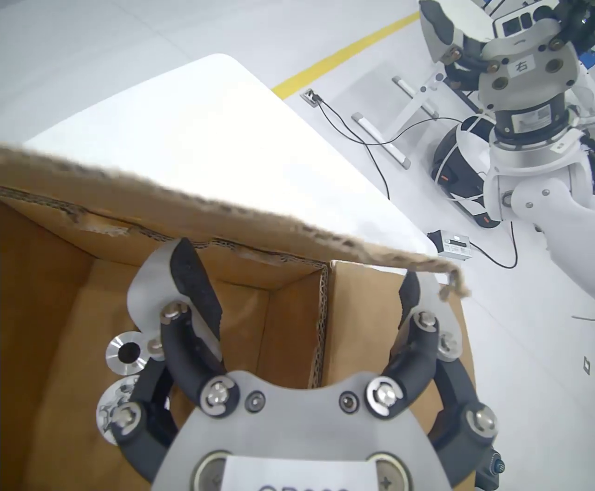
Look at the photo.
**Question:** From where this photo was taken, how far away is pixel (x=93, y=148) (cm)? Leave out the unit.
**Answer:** 28.8

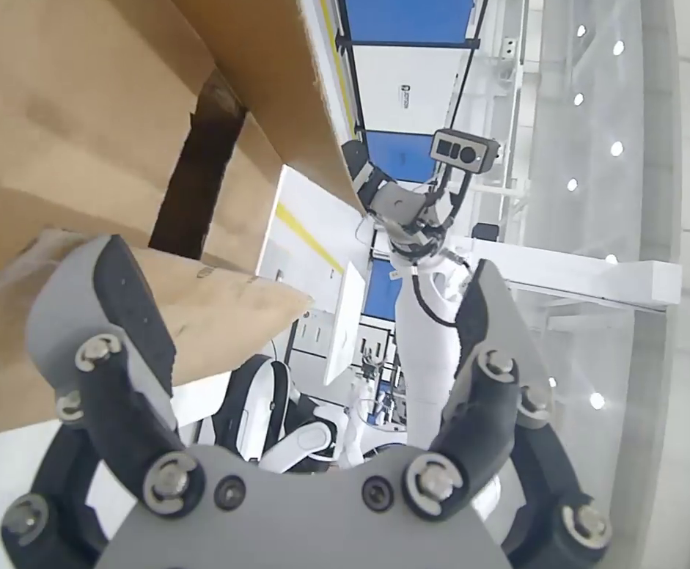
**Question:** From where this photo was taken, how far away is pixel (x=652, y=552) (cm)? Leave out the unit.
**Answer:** 468.5

